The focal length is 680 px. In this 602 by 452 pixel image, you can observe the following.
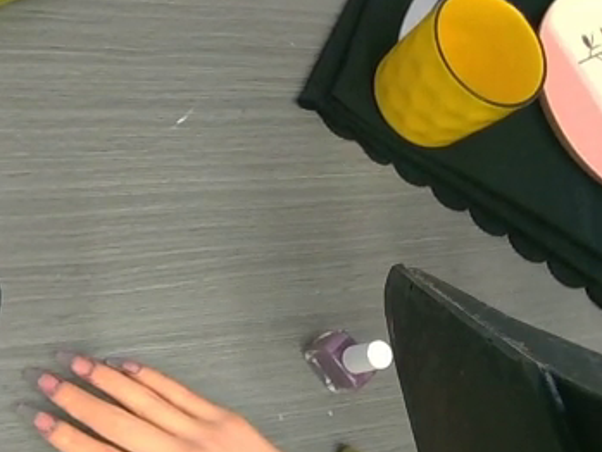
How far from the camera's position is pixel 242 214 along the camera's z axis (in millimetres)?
451

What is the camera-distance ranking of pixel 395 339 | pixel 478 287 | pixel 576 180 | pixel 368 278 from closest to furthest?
pixel 395 339 < pixel 368 278 < pixel 478 287 < pixel 576 180

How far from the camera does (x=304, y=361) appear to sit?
444mm

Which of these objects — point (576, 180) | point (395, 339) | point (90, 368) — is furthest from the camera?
point (576, 180)

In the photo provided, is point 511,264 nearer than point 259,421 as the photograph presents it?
No

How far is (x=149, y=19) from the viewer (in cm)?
45.8

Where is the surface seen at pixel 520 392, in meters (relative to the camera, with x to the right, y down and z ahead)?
(0.028, 0.022, 0.094)

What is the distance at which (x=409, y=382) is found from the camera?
0.453ft

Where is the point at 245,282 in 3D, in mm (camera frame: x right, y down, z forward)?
(-36, 36, 440)

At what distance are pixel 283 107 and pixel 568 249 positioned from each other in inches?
9.70

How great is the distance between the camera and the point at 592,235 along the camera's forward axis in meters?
0.561

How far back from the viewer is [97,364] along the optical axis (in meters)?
0.375

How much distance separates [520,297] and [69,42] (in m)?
0.372

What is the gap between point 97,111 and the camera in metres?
0.425

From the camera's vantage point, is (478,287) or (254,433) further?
(478,287)

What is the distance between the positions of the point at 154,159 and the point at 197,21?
0.113m

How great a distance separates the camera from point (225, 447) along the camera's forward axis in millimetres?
379

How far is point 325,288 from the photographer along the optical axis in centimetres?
46.3

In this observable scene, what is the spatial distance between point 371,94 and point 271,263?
152 mm

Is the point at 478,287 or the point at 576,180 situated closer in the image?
the point at 478,287

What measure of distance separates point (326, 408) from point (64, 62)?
0.919ft

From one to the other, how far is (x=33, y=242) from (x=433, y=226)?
0.284 m

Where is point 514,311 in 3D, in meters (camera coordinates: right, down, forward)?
(0.154, 0.062, 0.524)
